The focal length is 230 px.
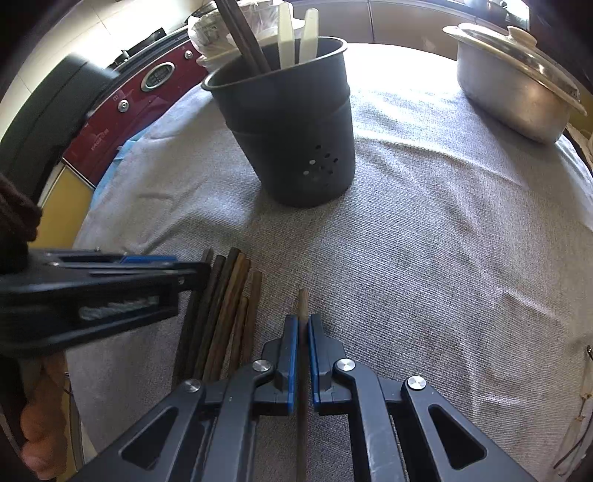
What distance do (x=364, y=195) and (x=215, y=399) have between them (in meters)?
0.152

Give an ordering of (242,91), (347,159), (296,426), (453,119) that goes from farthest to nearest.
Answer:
(453,119)
(347,159)
(296,426)
(242,91)

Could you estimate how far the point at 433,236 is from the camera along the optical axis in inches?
5.19

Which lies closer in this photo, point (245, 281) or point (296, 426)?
point (296, 426)

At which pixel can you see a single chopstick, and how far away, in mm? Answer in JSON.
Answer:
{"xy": [303, 303], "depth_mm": 132}

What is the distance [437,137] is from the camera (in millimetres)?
163

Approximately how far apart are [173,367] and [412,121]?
305 millimetres

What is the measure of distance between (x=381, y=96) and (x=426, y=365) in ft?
0.891

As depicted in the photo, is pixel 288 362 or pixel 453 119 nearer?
pixel 288 362

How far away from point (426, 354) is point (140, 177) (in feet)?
1.238

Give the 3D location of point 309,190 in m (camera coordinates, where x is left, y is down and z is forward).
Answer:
(-0.006, -0.046, 0.144)

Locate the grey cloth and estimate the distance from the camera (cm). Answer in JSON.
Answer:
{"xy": [427, 241], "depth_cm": 13.2}

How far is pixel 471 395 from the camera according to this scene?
0.290 ft

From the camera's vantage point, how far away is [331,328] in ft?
0.416

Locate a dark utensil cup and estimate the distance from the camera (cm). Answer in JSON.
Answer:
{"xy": [292, 130], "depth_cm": 9.9}

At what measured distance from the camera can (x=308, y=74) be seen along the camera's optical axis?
0.240ft

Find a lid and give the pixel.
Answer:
(507, 45)

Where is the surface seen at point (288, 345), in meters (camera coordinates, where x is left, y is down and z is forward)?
(0.005, 0.035, 0.090)

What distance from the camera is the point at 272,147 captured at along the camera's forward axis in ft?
0.361

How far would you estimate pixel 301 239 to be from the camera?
0.153m

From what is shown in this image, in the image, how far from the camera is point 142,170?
261mm
